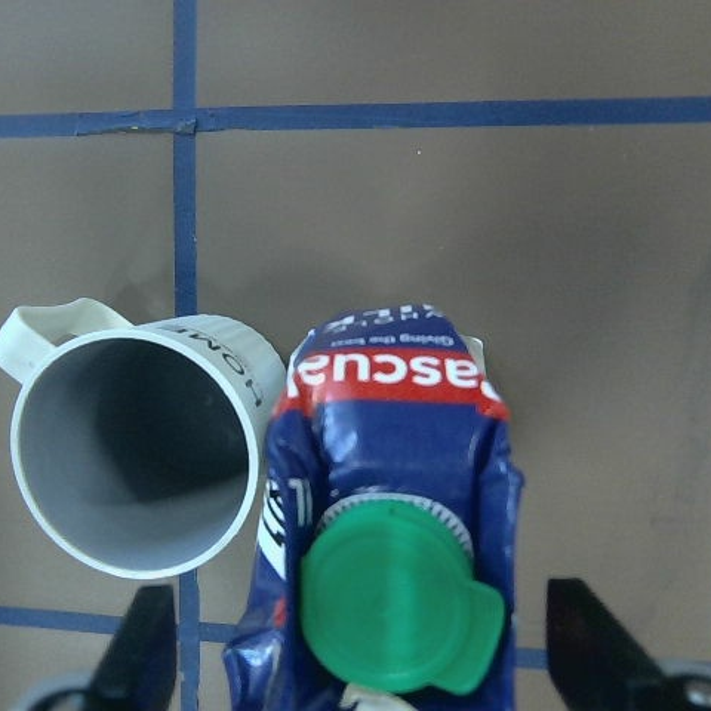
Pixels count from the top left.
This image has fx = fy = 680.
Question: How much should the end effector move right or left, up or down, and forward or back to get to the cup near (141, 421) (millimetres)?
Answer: 85 millimeters left, 17 millimeters up, 141 millimeters forward

